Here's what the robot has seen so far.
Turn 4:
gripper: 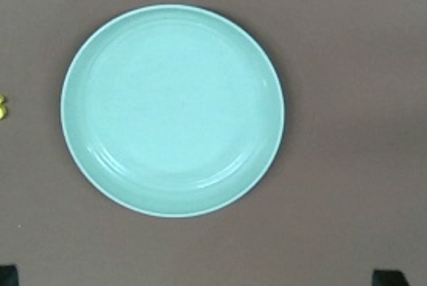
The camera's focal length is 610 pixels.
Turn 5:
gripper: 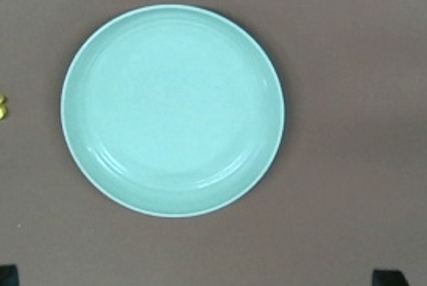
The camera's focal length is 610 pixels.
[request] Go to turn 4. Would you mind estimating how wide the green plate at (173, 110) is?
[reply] 20 centimetres
